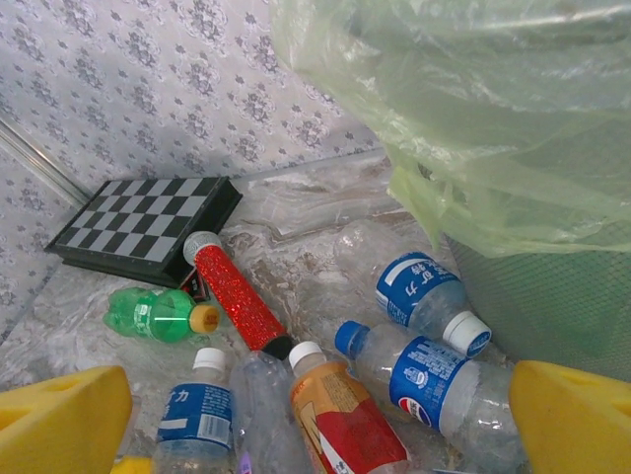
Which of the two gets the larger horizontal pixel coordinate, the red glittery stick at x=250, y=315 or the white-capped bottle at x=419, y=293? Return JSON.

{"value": "the white-capped bottle"}

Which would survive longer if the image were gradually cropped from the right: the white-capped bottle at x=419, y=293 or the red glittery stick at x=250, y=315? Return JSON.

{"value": "the red glittery stick"}

